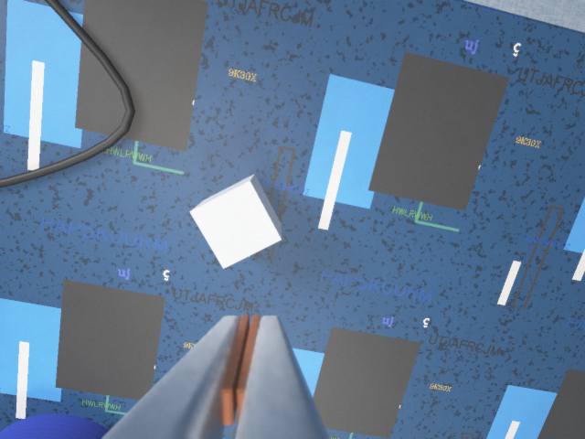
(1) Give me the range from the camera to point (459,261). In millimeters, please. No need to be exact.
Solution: 207 mm
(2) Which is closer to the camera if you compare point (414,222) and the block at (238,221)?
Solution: The block at (238,221)
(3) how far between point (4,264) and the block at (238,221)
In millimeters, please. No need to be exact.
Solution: 144 mm
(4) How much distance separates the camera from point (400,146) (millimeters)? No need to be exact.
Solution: 191 mm
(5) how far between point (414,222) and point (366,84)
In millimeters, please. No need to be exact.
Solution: 81 mm
